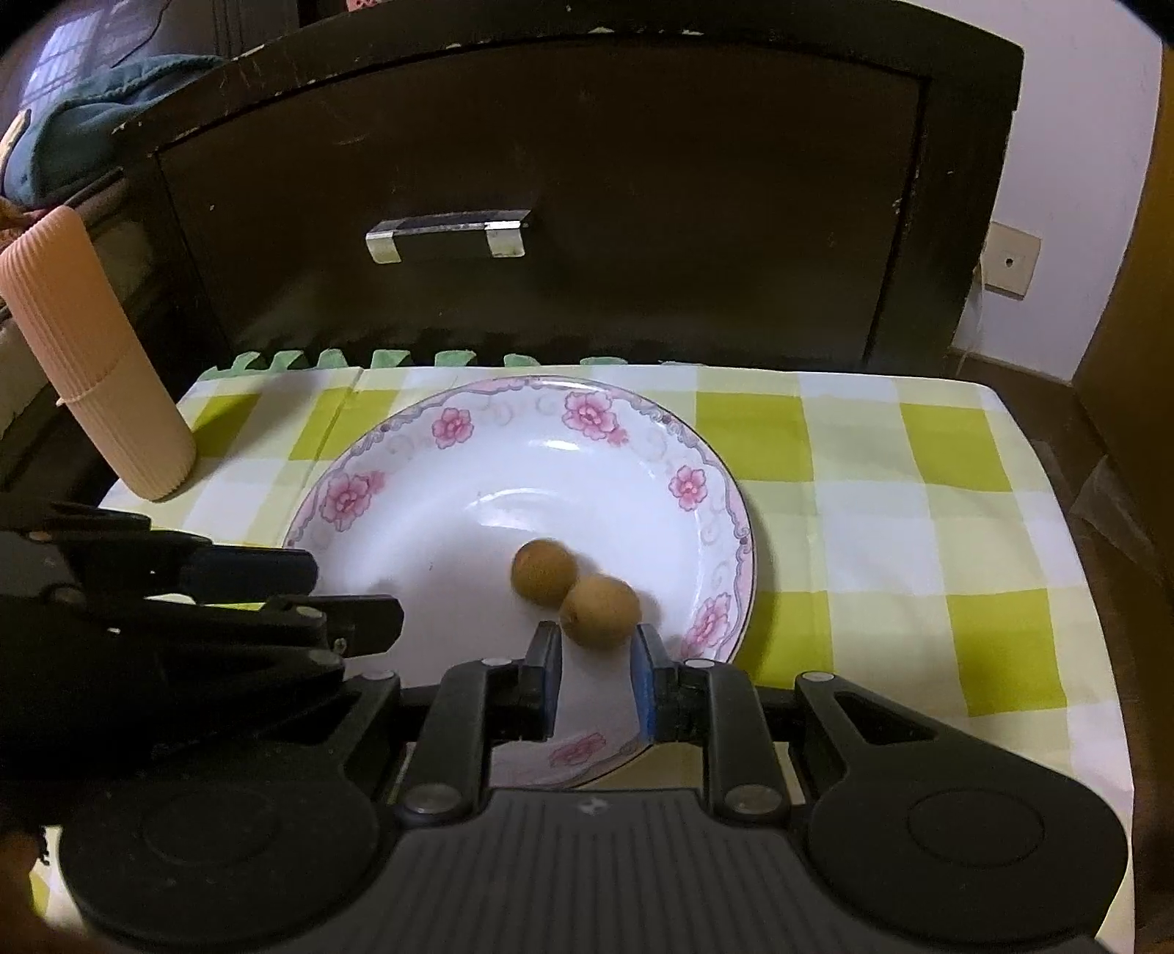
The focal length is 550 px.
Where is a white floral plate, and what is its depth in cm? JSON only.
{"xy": [430, 505], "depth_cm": 23.8}
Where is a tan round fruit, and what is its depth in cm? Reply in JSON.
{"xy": [544, 571], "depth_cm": 19.9}
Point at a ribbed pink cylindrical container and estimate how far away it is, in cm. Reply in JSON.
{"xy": [140, 422], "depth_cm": 22.7}
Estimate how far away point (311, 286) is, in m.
0.30
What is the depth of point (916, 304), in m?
0.23
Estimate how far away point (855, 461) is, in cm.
24.0
